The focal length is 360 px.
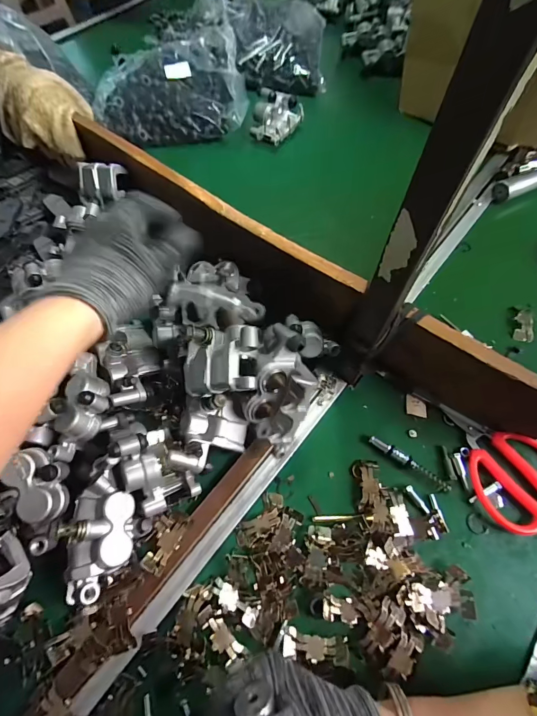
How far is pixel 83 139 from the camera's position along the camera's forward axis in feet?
1.62

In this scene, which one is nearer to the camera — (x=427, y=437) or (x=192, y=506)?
(x=192, y=506)

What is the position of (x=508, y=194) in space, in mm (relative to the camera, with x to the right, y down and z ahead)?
(362, -246, 543)

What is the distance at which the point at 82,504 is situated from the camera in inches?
12.58

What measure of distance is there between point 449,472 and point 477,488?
0.088 ft

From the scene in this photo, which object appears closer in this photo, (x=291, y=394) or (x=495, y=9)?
(x=495, y=9)

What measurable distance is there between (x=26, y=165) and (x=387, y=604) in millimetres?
740

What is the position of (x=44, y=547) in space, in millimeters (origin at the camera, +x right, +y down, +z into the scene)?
(-183, 155, 295)

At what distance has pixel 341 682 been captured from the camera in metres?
0.29

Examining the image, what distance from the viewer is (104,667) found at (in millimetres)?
293

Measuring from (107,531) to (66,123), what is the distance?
0.51m

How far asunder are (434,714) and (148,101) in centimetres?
80.8

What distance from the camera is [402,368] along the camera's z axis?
39.9cm

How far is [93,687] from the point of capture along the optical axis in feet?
0.94

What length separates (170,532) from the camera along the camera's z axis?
33.2 cm

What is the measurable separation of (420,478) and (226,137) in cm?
59.2

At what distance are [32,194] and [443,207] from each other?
581 mm

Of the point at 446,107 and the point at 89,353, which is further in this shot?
the point at 89,353

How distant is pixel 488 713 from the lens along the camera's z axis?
0.25 metres

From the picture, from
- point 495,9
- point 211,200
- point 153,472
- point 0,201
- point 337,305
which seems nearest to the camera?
point 495,9

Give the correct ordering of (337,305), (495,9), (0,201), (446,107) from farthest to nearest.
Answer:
(0,201), (337,305), (446,107), (495,9)

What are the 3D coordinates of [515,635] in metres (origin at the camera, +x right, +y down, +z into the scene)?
(0.210, 0.236, 0.307)

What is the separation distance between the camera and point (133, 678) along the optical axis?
0.956 ft
